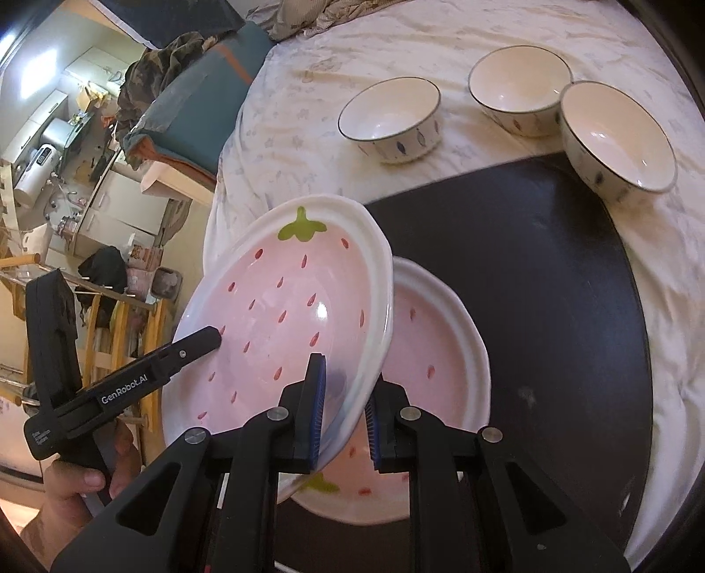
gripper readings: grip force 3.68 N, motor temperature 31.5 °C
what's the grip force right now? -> 3.68 N
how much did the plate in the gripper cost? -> can't tell from the photo
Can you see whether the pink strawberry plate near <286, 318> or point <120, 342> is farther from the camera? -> point <120, 342>
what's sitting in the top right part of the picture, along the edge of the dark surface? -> those are small white bowls with dark rims and a pattern on the outside.
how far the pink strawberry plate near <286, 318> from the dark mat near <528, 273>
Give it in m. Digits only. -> 0.176
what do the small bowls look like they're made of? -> glazed ceramic, it seems
